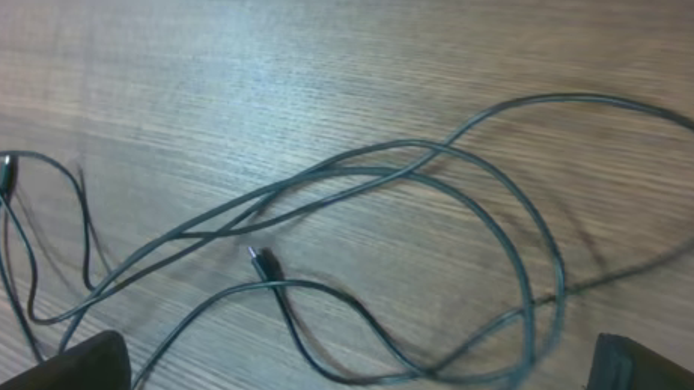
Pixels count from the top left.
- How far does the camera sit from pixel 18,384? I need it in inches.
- Approximately 2.8 in.
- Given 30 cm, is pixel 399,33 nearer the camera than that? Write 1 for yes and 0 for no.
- 1
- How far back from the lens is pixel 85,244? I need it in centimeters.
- 35.2 cm or so.
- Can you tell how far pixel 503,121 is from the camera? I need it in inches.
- The camera is 9.2 in from pixel 503,121.
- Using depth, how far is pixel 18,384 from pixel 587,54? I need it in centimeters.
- It comes to 23.4 cm.
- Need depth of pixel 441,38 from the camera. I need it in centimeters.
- Looks like 24.7 cm.
